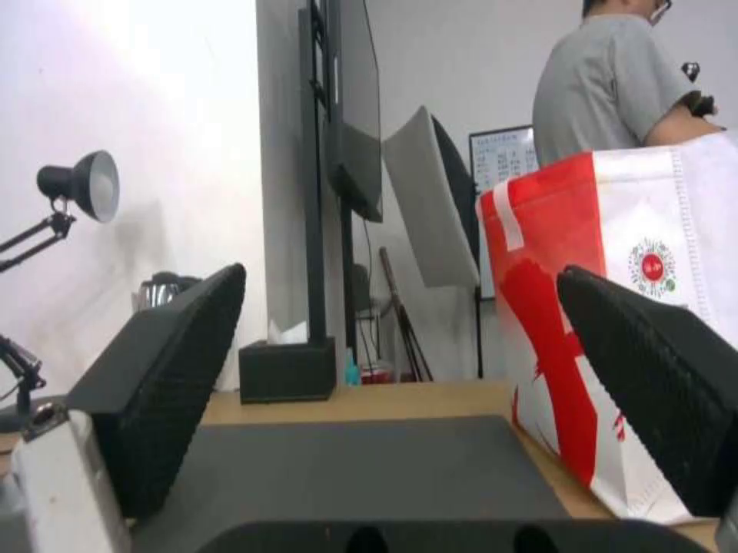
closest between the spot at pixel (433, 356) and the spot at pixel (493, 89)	The spot at pixel (493, 89)
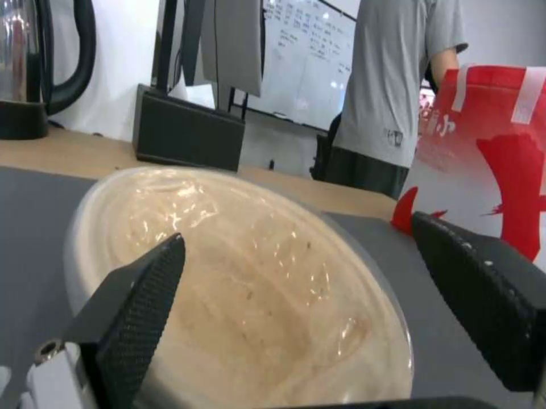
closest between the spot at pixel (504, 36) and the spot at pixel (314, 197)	The spot at pixel (314, 197)
